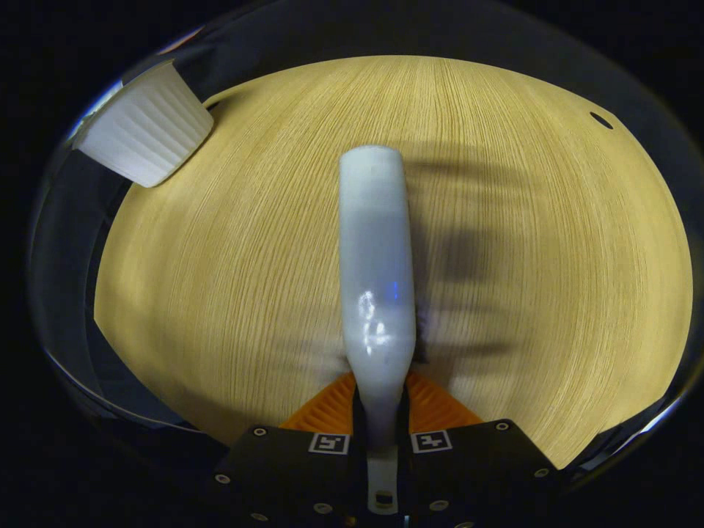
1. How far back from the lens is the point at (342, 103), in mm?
211 mm
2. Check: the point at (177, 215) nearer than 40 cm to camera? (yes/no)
yes
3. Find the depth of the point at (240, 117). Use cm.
25.4 cm
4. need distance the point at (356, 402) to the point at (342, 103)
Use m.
0.309 m
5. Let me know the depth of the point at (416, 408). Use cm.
8.3 cm
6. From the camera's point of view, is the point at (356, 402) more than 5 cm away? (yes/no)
yes
